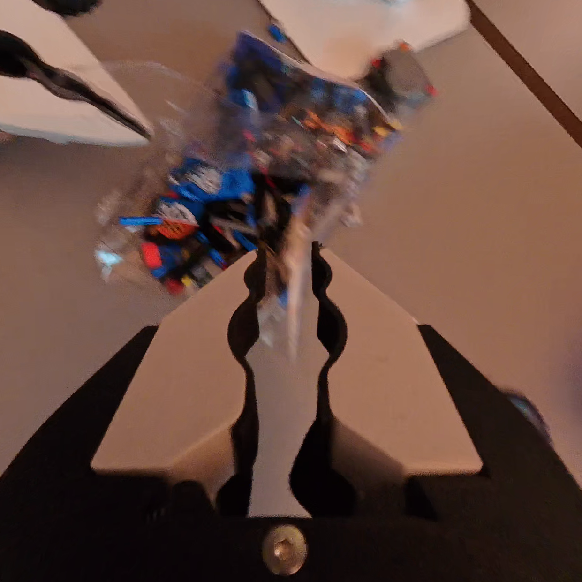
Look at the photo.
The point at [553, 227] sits 293 mm from the camera.
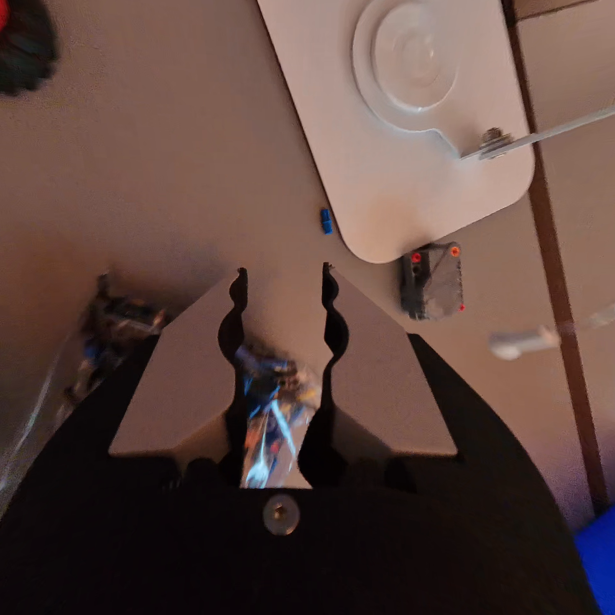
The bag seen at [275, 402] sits 183 mm from the camera.
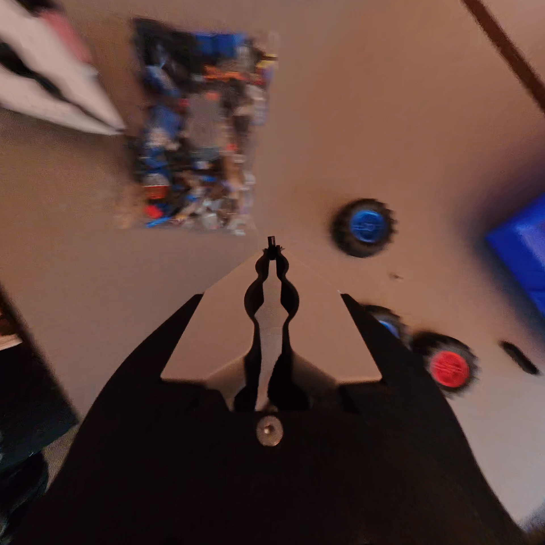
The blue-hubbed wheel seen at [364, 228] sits 218 mm from the camera.
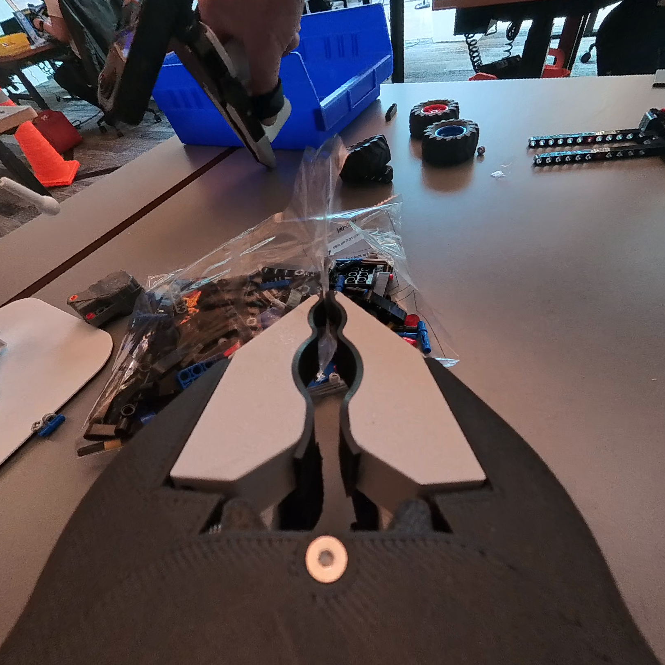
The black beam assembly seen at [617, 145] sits 316 mm from the camera.
